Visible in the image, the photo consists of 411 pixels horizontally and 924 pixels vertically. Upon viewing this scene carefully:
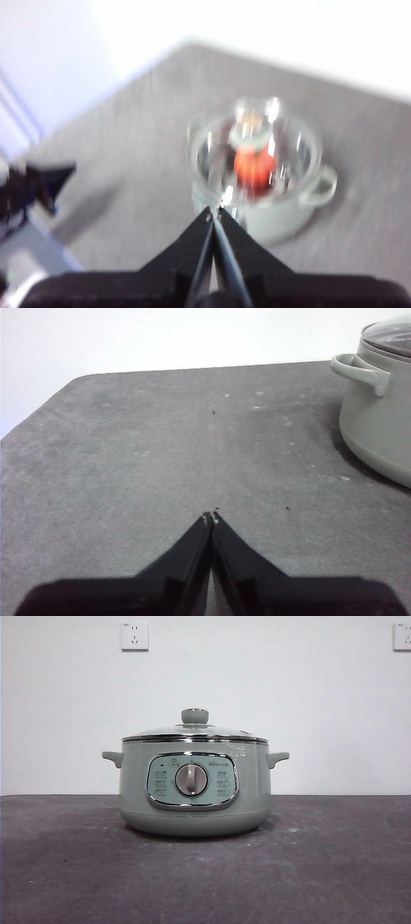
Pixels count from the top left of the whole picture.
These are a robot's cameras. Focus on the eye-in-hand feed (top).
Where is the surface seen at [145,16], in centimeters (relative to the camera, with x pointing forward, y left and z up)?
(124.1, 24.2, 55.9)

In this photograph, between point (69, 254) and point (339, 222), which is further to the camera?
point (69, 254)

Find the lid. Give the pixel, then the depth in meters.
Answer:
(213,146), 0.617 meters

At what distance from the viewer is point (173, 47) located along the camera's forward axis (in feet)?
3.74

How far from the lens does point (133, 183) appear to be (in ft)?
2.31

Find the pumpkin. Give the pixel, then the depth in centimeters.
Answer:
[255, 168], 55.4 centimeters

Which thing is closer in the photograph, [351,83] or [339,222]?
[339,222]

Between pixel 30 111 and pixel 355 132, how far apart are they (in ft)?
4.41

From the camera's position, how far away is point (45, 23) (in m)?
1.19

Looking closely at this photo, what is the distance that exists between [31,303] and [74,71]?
1463 mm

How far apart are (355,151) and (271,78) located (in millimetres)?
352

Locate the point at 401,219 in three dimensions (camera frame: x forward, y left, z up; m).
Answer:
(0.547, -0.360, -0.121)

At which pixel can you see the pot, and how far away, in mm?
(276, 217), 484 mm

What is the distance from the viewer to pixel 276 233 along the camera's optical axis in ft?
1.70

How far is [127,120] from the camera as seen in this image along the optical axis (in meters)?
0.87

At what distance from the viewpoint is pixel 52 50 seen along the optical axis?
126.2 centimetres

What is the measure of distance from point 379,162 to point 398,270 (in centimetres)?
23.9

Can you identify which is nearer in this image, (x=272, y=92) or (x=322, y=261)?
(x=322, y=261)

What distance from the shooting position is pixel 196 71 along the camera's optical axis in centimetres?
99.3

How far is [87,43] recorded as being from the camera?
1296mm
